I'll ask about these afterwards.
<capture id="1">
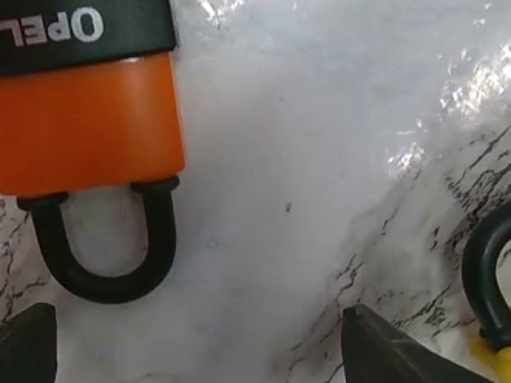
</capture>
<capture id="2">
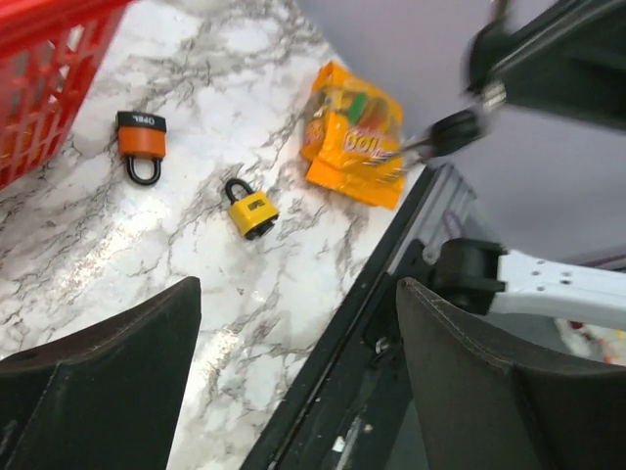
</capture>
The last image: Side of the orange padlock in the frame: left.
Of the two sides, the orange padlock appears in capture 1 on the left.
